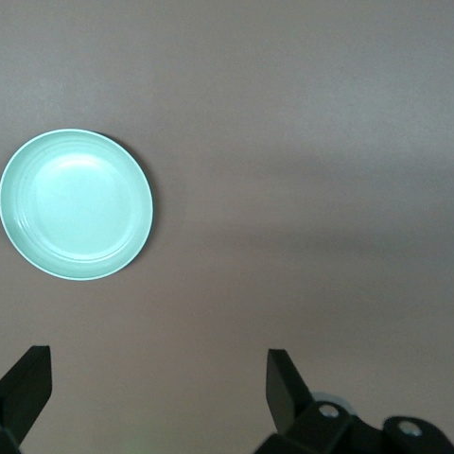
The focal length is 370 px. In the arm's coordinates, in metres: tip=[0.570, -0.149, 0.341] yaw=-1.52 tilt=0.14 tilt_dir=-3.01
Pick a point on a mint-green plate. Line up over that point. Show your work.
Mint-green plate: at (76, 198)
Going straight down, the gripper lands at: (172, 219)
Error right in the picture ≈ -0.128 m
Error up in the picture ≈ 0.032 m
Picture right, in the arm's axes = (cos(yaw), sin(yaw)) = (cos(-1.52), sin(-1.52)) = (0.051, -0.999)
Picture up, in the arm's axes = (-sin(yaw), cos(yaw)) = (0.999, 0.051)
Move = error right · picture right + error up · picture up = -0.128 · (0.051, -0.999) + 0.032 · (0.999, 0.051) = (0.025, 0.130) m
New position = tip + move = (0.570, -0.149) + (0.025, 0.130) = (0.595, -0.019) m
Length of the move = √(0.025² + 0.130²) = 0.132 m
Lined up to begin with (within 0.02 m)? 0.132 ≥ 0.02, so no
